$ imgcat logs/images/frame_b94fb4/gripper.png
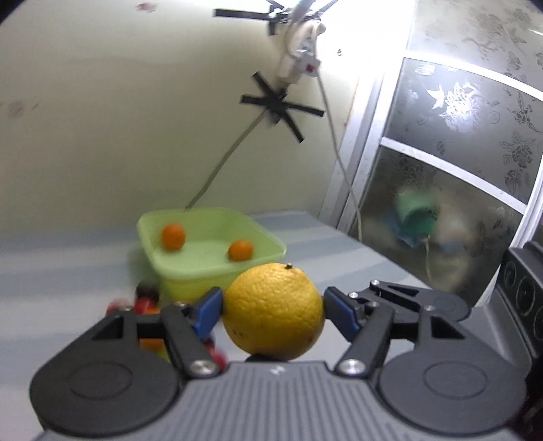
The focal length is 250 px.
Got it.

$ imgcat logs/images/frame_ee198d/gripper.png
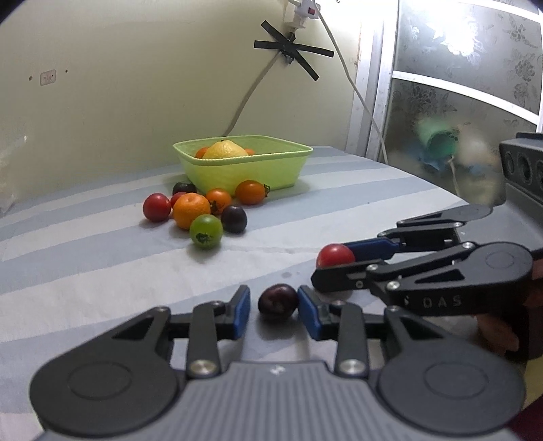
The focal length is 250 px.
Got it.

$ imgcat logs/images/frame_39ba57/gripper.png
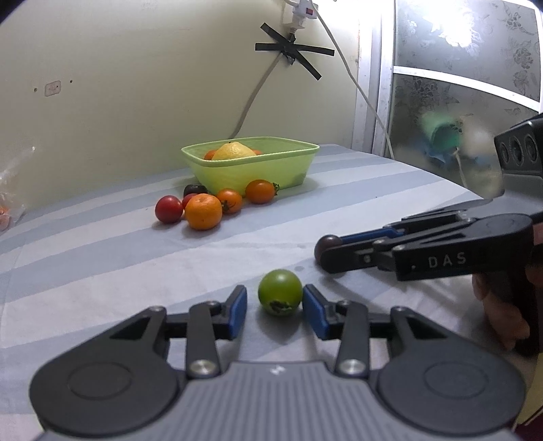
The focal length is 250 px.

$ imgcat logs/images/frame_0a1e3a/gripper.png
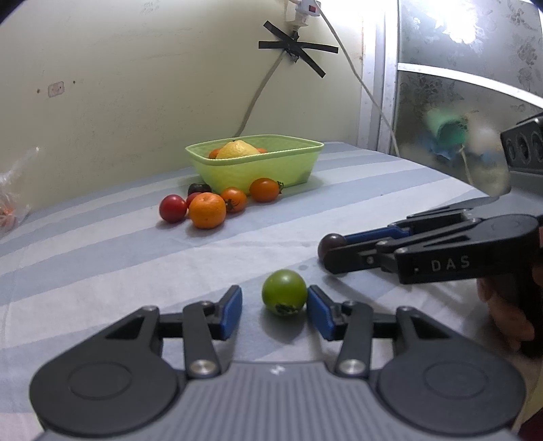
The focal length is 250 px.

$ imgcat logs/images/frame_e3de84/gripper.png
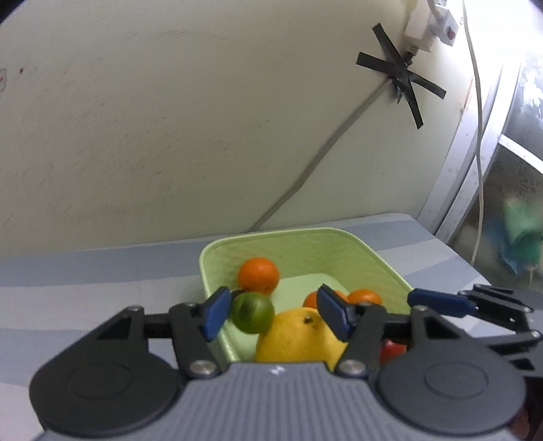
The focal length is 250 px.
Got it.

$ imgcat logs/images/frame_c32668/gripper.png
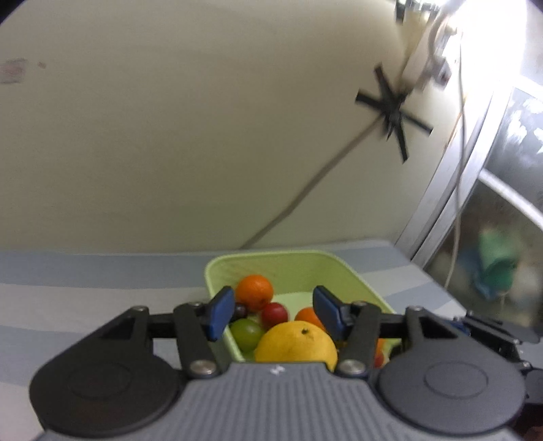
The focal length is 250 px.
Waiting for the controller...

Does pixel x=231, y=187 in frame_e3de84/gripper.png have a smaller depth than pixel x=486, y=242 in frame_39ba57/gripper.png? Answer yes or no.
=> no
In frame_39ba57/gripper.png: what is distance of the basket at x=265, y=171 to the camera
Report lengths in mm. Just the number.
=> 311
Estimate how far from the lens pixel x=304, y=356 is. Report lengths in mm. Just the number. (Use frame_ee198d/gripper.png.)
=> 139
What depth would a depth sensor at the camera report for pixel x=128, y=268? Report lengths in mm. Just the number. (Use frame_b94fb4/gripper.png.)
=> 308
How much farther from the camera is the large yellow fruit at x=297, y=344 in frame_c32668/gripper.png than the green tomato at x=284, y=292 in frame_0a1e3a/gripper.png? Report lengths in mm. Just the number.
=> 25
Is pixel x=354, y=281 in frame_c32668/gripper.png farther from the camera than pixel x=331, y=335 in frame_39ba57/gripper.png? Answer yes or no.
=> yes
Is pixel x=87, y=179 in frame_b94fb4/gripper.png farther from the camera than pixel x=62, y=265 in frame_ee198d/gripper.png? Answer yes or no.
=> yes
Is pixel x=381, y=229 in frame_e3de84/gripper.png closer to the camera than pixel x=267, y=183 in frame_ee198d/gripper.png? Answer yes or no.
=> no
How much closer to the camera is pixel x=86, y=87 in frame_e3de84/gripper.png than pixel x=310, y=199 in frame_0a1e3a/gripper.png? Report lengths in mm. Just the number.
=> 163
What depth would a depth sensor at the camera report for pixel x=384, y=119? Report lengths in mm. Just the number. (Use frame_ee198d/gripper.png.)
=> 647
